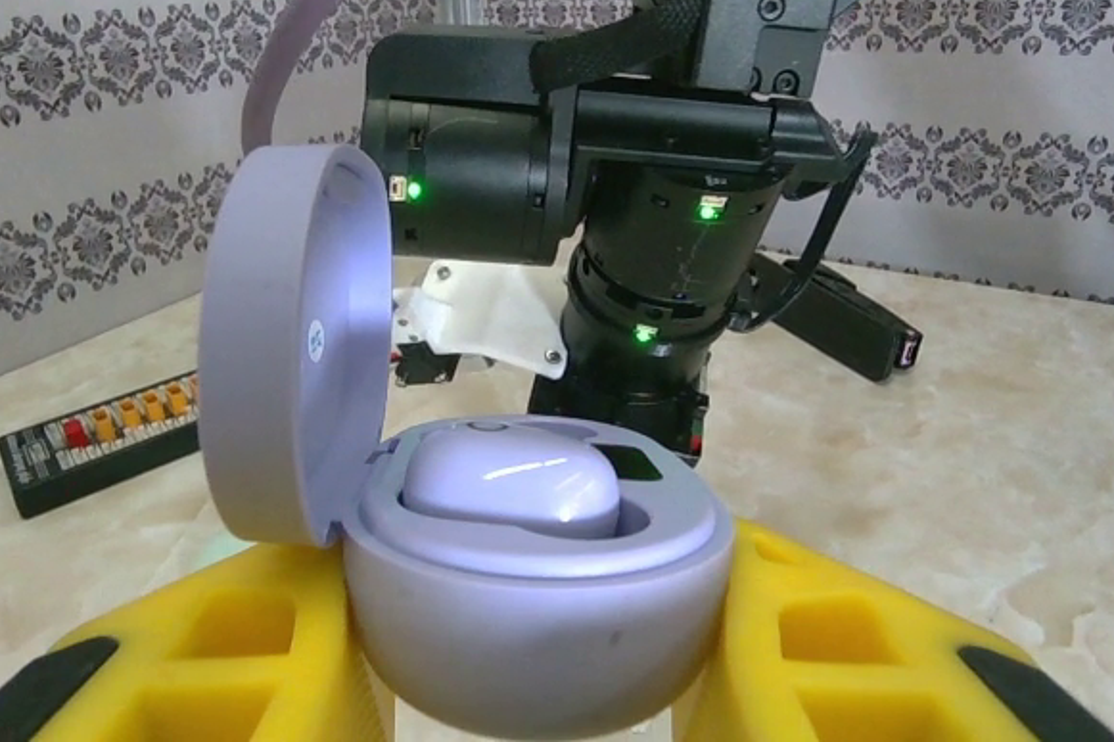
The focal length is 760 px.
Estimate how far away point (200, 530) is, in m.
0.377
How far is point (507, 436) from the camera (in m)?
0.075
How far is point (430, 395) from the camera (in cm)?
48.5
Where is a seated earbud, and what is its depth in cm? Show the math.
Position in the image: (503, 484)
Edge pixels: (410, 459), (618, 493)
Size in pixels = sqrt((618 - 410)^2 + (493 - 459)^2) = 211 px
True size: about 2.0 cm
Distance = focal length * true size / size in pixels = 760 * 2.0 / 211 = 7.2 cm
